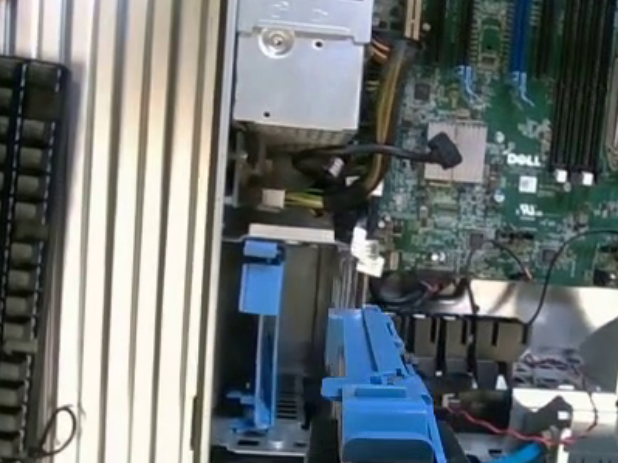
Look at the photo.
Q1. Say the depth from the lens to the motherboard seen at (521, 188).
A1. ~46.3 cm

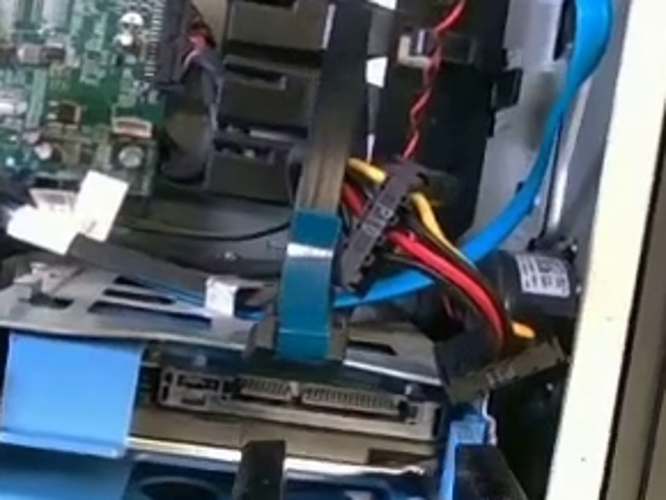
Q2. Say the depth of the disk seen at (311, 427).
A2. ~19.4 cm

